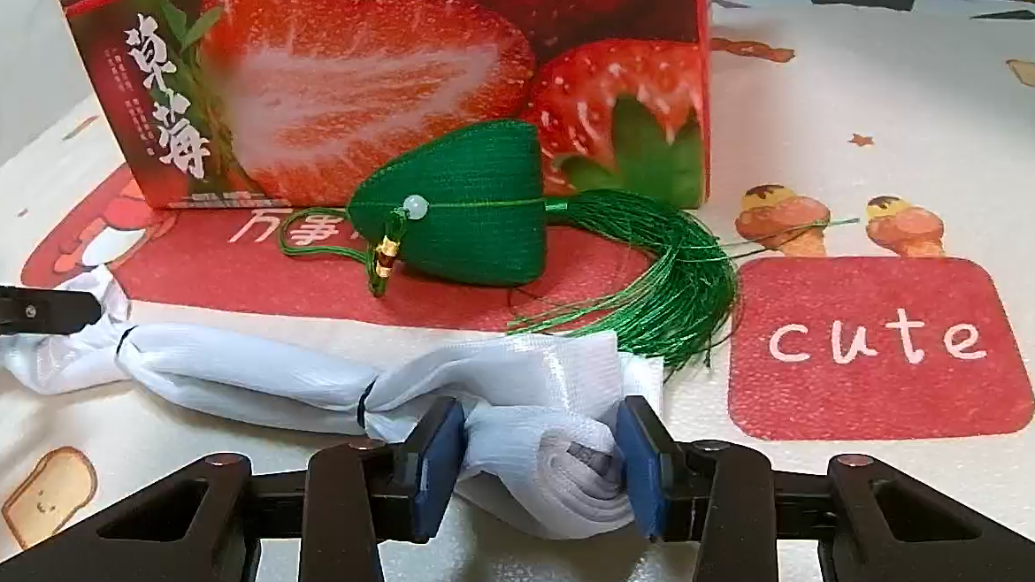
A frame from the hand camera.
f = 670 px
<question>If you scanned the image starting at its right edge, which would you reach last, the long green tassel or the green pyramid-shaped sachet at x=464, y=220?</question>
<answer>The green pyramid-shaped sachet</answer>
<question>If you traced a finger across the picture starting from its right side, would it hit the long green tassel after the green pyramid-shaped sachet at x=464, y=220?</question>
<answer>No</answer>
